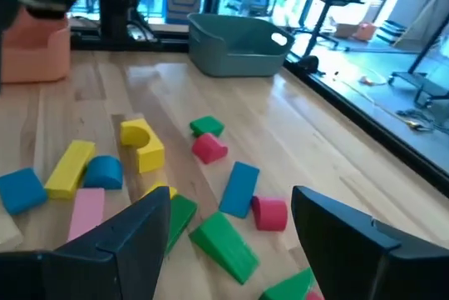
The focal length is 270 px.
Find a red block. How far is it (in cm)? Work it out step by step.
Position in the image: (209, 149)
Opposite edges: (198, 137), (219, 159)
Size in pixels = sqrt((219 - 198)^2 + (159 - 137)^2) = 30 px
Actual size: about 3.7 cm
Distance = focal length * actual size / size in pixels = 270 * 3.7 / 30 = 33.3 cm
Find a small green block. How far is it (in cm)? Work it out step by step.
Position in the image: (204, 125)
Opposite edges: (189, 127), (224, 125)
Size in pixels = sqrt((224 - 189)^2 + (127 - 125)^2) = 35 px
Actual size: about 4.6 cm
Distance = focal length * actual size / size in pixels = 270 * 4.6 / 35 = 35.5 cm
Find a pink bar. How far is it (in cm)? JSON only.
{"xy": [88, 212], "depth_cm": 23.6}
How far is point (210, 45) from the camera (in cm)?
48.0
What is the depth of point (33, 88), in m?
0.387
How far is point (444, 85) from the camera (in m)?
2.985
